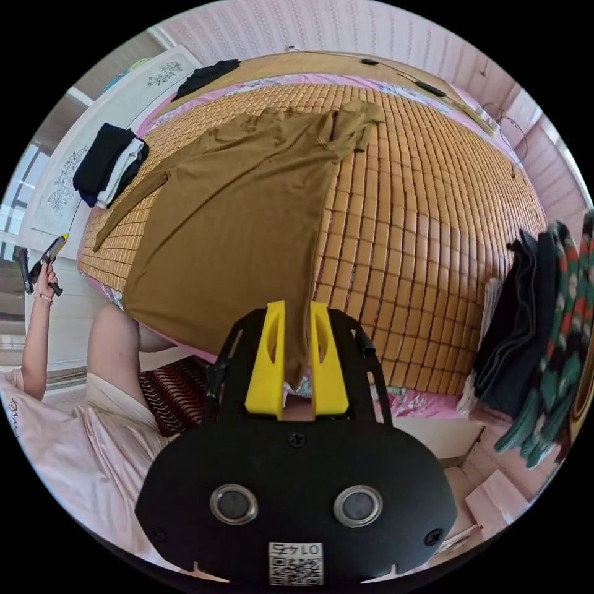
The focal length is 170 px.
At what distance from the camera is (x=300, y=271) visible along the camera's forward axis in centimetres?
22.4

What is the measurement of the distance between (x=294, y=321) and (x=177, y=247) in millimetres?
243

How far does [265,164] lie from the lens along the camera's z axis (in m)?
0.247

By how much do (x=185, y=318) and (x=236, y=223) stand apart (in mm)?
172

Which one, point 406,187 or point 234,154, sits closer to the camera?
point 406,187

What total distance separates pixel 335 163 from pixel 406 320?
0.880 ft

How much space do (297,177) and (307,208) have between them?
64 mm

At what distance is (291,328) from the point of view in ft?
0.727

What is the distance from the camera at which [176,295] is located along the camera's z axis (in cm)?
24.6

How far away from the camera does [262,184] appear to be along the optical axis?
0.792 feet

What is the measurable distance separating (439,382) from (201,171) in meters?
0.583

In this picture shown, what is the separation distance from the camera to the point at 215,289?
0.781 feet

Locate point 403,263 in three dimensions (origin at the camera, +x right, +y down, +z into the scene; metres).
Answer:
(0.143, -0.054, 0.205)

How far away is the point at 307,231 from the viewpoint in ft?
0.739

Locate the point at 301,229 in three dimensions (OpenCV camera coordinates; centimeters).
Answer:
(0.4, -10.3, 22.6)

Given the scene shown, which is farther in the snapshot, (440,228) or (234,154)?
(234,154)

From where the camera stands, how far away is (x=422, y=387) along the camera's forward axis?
0.192 metres

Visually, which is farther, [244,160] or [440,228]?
[244,160]

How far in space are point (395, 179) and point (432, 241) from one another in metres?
0.119

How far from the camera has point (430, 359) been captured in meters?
0.193

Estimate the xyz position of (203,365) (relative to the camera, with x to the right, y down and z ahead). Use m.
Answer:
(-0.281, 0.183, 0.451)
